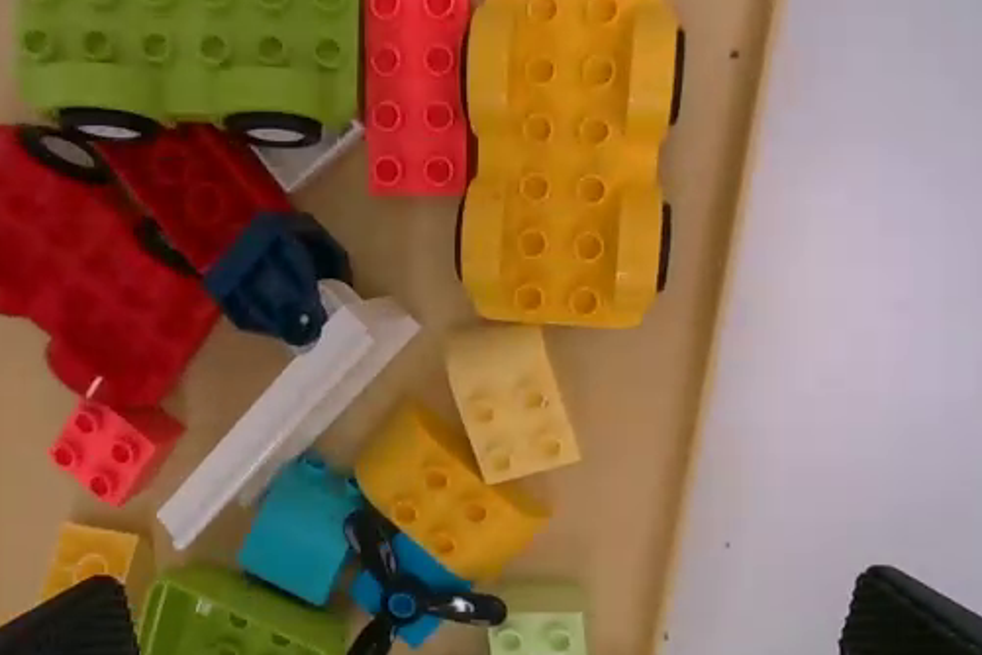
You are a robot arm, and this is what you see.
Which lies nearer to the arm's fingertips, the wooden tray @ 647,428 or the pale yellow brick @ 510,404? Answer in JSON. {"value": "pale yellow brick"}
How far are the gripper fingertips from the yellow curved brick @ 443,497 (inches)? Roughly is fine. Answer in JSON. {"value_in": 6}
